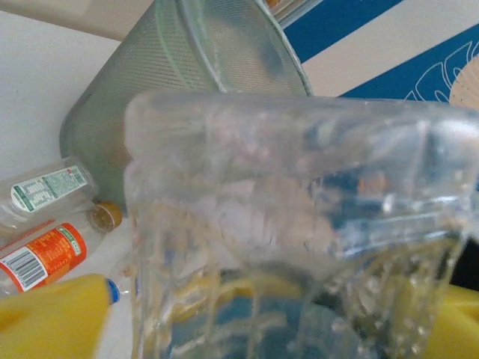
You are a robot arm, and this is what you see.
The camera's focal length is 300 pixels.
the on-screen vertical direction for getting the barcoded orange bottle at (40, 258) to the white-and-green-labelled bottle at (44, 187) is up
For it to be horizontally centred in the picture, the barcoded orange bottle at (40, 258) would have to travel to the right.
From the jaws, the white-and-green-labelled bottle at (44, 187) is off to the left as seen in the photo.
